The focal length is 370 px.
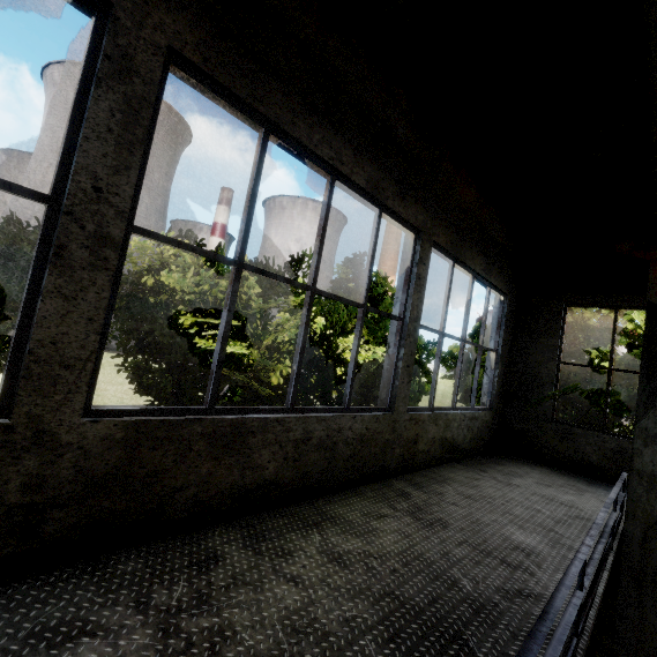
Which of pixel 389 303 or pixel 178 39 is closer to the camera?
pixel 178 39

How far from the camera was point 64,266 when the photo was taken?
2286mm

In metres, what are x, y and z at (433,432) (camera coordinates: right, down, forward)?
(1.74, 1.71, 6.11)

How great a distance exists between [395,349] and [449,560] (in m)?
2.62

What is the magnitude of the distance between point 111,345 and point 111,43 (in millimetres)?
62637

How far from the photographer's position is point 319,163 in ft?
12.5

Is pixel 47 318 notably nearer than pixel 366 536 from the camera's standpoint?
Yes

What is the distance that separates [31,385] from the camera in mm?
2238

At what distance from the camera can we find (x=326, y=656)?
6.78 feet

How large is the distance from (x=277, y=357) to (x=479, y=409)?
491 centimetres

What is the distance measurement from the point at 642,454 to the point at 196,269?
9.43 meters

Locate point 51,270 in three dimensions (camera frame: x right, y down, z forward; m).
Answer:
(-1.65, -0.35, 2.25)

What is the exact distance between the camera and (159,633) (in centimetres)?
205

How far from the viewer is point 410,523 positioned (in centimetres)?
390

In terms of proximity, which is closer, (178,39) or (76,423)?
(76,423)

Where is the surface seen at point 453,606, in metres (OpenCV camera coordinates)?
(0.89, 1.97, 2.66)

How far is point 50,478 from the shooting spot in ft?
7.72

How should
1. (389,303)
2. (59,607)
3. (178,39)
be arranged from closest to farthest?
(59,607) < (178,39) < (389,303)

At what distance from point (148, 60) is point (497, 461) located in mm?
8169

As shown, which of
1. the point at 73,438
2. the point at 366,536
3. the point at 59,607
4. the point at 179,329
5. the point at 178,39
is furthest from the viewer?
the point at 179,329

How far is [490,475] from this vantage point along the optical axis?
6.33 m

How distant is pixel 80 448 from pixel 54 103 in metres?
81.6

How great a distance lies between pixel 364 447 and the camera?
4724 mm
